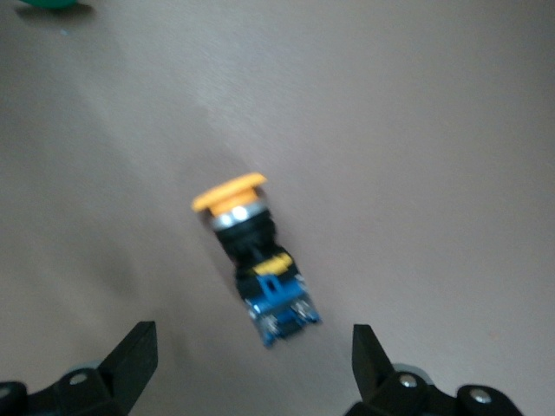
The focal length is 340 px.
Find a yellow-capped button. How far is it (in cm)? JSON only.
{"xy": [254, 259], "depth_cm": 15.6}
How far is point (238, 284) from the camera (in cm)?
15.3
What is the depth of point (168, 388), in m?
0.180
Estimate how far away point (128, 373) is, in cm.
12.1
